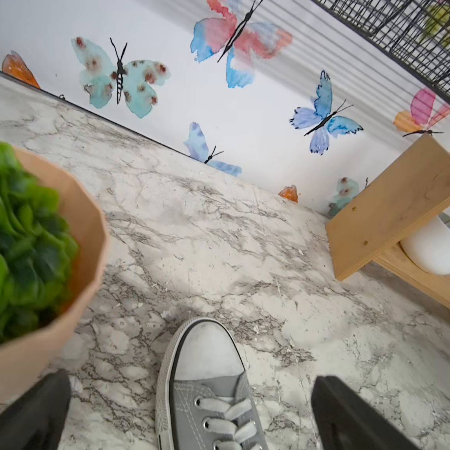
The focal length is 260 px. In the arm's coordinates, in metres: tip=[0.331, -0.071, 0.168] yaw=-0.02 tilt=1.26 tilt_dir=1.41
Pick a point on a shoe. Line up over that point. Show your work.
Shoe: at (211, 413)
Where the gripper would land: (102, 449)
Error right in the image ≈ 0.079 m
Error up in the image ≈ 0.023 m
Image right, in the arm's axes = (cos(yaw), sin(yaw)) = (cos(-0.02), sin(-0.02)) = (1.000, -0.020)
Image up, in the arm's axes = (-sin(yaw), cos(yaw)) = (0.020, 1.000)
Move = error right × image right + error up × image up = 0.079 × (1.000, -0.020) + 0.023 × (0.020, 1.000) = (0.079, 0.021) m
Target = tip + move = (0.331, -0.071) + (0.079, 0.021) = (0.410, -0.050) m
Distance to move = √(0.079² + 0.021²) = 0.082 m
Lined up before moving (within 0.02 m)? 0.082 ≥ 0.02, so no
